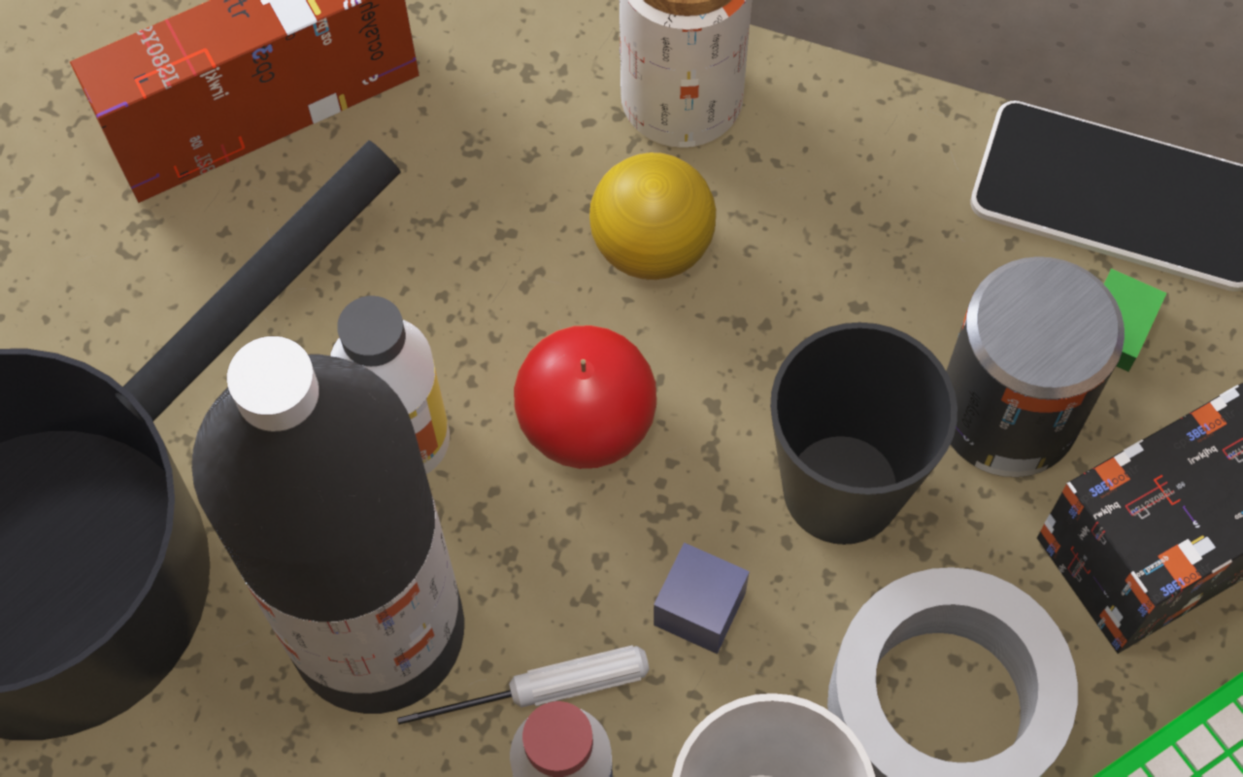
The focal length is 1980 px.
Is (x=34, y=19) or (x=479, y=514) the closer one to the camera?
(x=479, y=514)

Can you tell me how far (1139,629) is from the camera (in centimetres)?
94.6

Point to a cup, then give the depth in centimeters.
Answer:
[858,427], 101.3 centimeters

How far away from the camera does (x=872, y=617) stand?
3.082 feet

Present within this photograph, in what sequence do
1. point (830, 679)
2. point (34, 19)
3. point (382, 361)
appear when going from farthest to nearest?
point (34, 19) > point (830, 679) > point (382, 361)

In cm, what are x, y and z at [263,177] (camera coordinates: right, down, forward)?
(-19.7, -11.6, 109.2)

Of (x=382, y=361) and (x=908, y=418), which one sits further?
(x=908, y=418)

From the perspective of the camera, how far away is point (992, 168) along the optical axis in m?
1.08

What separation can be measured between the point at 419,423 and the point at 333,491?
22.4cm

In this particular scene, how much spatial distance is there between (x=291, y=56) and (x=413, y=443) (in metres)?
0.34

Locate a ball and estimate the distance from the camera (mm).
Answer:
[653,216], 1009 mm

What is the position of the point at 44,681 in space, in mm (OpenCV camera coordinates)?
(-257, 130, 884)

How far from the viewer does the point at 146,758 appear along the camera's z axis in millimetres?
964

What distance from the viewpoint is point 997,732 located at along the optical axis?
965 millimetres

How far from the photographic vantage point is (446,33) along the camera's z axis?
1129 millimetres

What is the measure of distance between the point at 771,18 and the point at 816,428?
2.205 feet

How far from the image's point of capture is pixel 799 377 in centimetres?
95.0

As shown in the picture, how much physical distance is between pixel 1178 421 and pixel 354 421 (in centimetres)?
41.6

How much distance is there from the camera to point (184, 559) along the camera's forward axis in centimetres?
94.2
